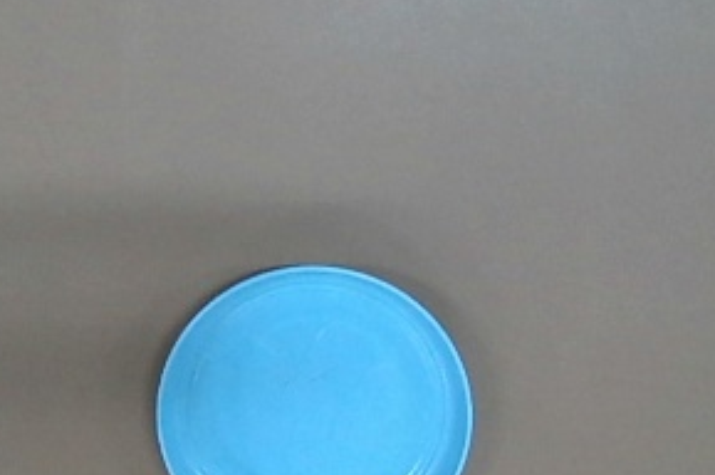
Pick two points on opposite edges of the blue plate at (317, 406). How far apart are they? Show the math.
Physical size ≈ 19.6 cm
Edge pixels: (159, 415), (471, 415)
Size in pixels = 471 - 159 = 312 px
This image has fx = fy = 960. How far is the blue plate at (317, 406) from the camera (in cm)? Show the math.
Distance = focal length × physical size / size in pixels = 960 × 19.6 / 312 = 60.3 cm
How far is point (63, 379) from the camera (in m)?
0.63
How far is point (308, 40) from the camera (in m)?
0.58
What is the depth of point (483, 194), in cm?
59.6
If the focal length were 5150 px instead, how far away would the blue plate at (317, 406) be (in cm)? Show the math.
Distance = focal length × physical size / size in pixels = 5150 × 19.6 / 312 = 323.5 cm
